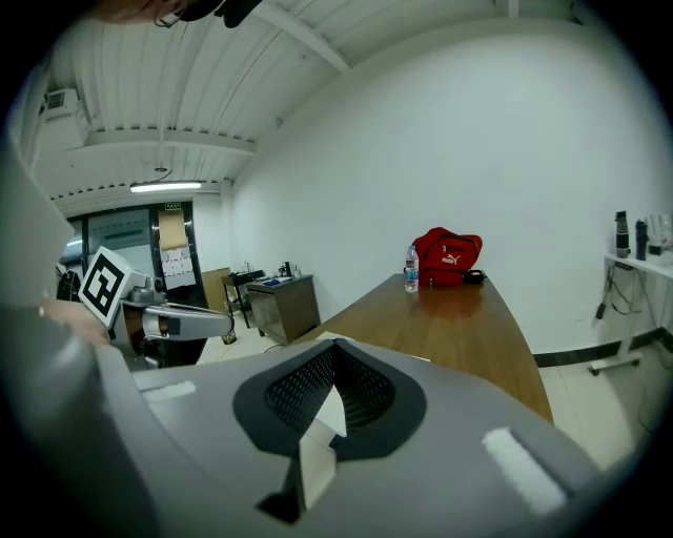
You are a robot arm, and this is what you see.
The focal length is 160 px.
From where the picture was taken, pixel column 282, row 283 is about 148 cm away.
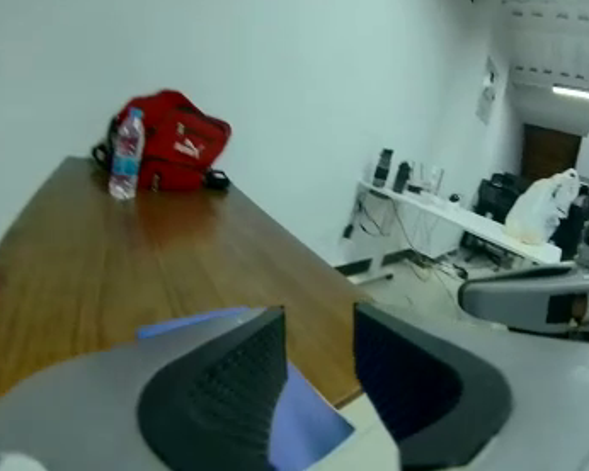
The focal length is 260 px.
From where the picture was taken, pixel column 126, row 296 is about 32 cm away.
